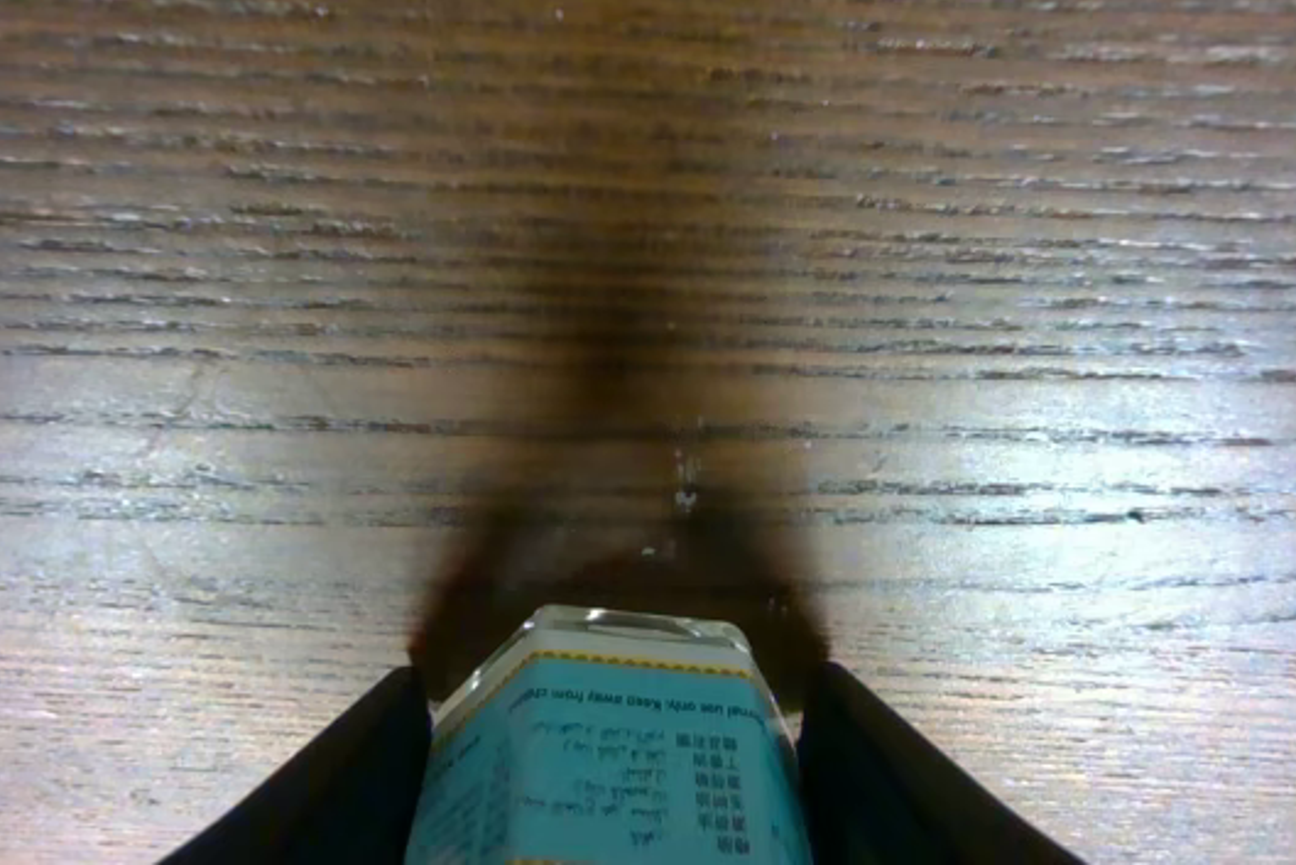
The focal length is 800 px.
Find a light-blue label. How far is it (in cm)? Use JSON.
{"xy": [608, 765], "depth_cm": 7.2}
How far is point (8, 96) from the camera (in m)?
0.063
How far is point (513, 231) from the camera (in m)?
0.068
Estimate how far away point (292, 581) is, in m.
0.090
